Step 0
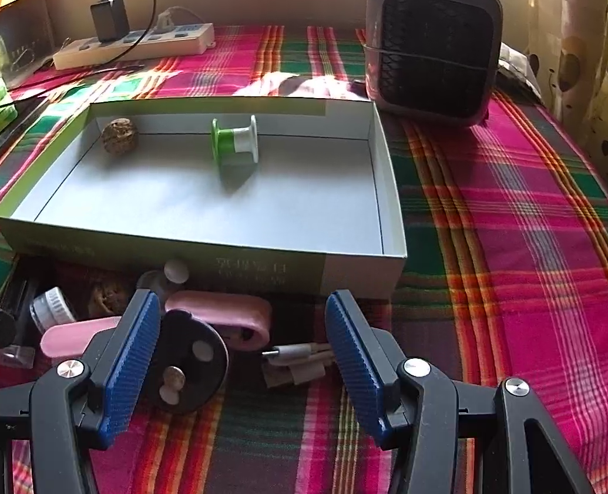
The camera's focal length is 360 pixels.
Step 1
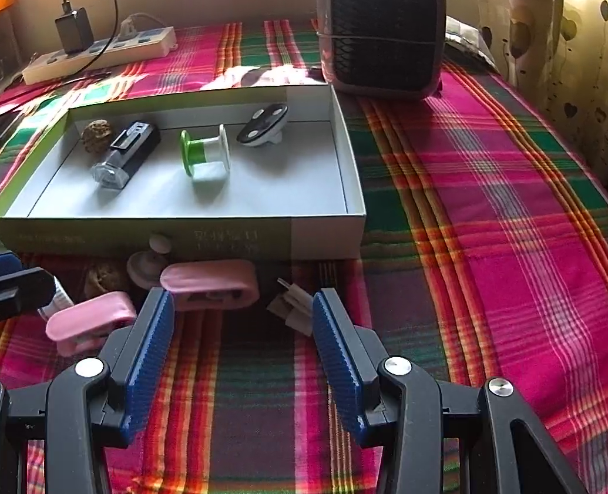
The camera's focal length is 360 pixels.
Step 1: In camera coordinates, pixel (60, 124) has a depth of 24.9 centimetres.
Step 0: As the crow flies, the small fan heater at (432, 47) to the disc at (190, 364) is 27.5 centimetres.
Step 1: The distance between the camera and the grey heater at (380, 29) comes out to 26.5 centimetres.
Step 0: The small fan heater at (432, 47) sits 24.4 centimetres from the camera.
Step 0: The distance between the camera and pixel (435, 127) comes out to 29.7 centimetres.
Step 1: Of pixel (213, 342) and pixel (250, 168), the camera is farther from pixel (250, 168).
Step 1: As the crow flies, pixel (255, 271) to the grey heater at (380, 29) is 23.3 centimetres.
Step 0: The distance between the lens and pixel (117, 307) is 15.2 centimetres.
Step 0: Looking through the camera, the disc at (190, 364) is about 13.9 centimetres away.
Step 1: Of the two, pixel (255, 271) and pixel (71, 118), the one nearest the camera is pixel (255, 271).
